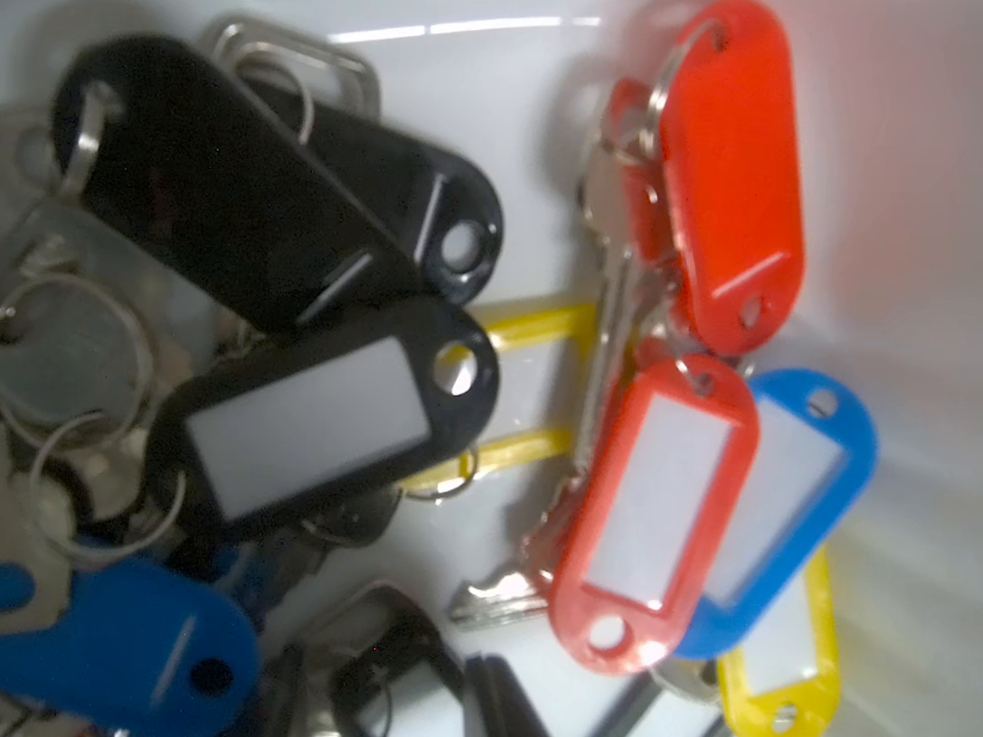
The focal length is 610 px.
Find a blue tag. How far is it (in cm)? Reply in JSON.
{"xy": [812, 470], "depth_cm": 9.4}
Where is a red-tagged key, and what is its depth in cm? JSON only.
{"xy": [667, 474], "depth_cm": 9.1}
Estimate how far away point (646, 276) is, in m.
0.090
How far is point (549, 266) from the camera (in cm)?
9.4
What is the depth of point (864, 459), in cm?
9.2
